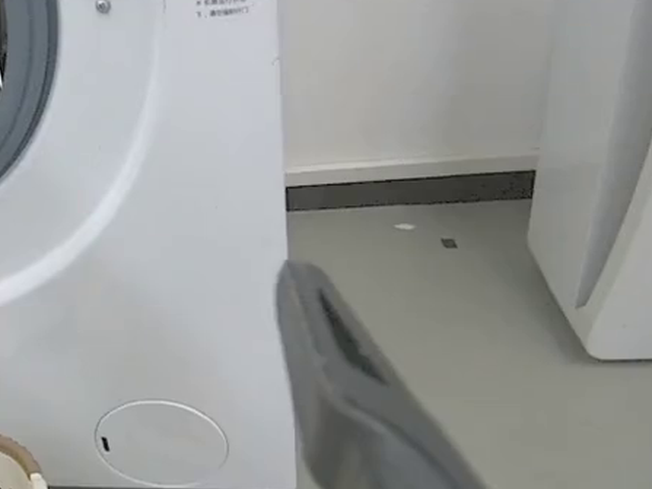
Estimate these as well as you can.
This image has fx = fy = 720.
Q1. Can you tell how far the point at <594, 86> is from the camera (m)? Just the number.
A1. 0.74

Q2. Need to know the nearer one: the point at <409, 43> or the point at <53, 213>.
A2. point at <53, 213>

Q3. From the camera's point of view, which is nearer: the point at <206, 361> or the point at <86, 174>?
A3. point at <86, 174>

Q4. Tell me how far into the scene the point at <506, 5> sits, measured from the camera. Answer in m. Just the number.
A4. 0.94

Q5. Q: distance between the point at <206, 361> and the point at <53, 213> (m)? Just the number.
A5. 0.16

Q6. distance from camera to the point at <563, 167> (m)? Just the number.
A6. 0.83

Q7. How far would I have to move to get from the point at <594, 86> to the point at <86, 174> in a straight line (m)? Just the number.
A7. 0.49

